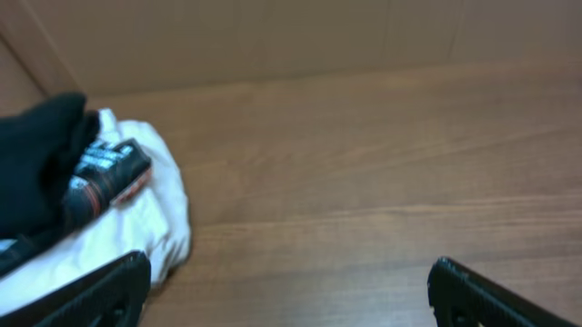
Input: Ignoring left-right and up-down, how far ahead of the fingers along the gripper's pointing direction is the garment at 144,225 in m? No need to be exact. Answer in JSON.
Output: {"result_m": 0.18}
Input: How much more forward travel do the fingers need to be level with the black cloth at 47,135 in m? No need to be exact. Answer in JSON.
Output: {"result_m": 0.21}
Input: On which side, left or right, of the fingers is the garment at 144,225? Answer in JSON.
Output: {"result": "left"}
